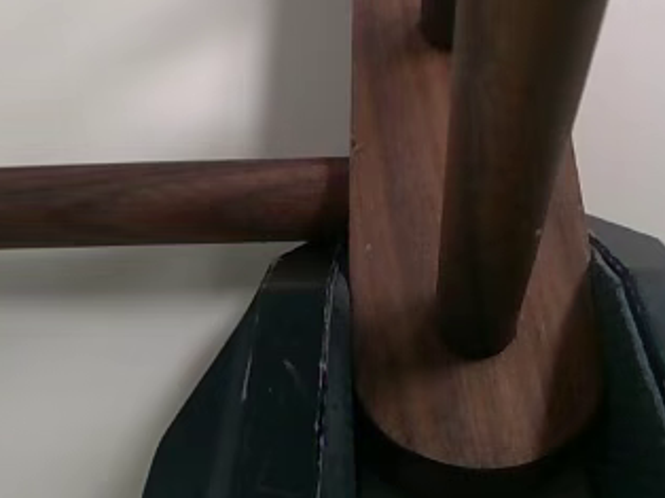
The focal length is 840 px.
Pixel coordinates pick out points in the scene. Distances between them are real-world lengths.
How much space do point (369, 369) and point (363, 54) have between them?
41 millimetres

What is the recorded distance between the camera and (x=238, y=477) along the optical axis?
0.212 feet

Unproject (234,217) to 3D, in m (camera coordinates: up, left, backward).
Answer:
(0.004, 0.011, -0.093)

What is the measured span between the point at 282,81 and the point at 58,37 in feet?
0.128

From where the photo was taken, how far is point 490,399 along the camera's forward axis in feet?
0.251

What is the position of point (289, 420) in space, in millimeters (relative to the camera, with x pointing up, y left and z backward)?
(-13, 3, -67)

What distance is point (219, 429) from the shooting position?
0.221 ft

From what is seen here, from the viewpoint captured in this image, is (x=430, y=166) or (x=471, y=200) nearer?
(x=471, y=200)

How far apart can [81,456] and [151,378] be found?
0.037 feet

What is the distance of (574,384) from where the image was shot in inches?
2.99

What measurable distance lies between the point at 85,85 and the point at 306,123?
0.035 meters

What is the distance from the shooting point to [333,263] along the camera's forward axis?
3.32 inches

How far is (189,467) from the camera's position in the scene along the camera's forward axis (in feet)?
0.216

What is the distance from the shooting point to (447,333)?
0.078 m

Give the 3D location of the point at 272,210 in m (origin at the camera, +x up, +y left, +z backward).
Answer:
(0.004, 0.007, -0.093)

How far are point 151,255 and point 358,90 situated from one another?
0.113 ft

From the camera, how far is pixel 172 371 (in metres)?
0.102

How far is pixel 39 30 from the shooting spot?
0.439ft

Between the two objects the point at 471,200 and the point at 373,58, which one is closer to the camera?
the point at 471,200

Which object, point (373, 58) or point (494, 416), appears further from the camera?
point (373, 58)
